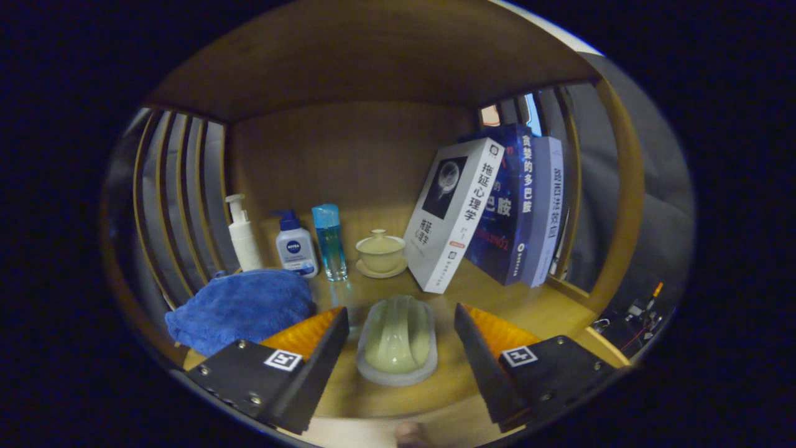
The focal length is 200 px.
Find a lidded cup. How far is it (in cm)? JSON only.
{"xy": [380, 252], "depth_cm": 30.0}
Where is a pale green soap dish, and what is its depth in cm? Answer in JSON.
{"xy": [397, 341], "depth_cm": 13.9}
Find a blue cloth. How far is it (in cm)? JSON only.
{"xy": [239, 308], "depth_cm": 13.4}
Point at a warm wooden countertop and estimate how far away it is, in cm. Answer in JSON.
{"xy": [547, 311], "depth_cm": 19.6}
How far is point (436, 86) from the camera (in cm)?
27.0
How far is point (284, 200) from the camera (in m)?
0.338
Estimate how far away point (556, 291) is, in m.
0.232
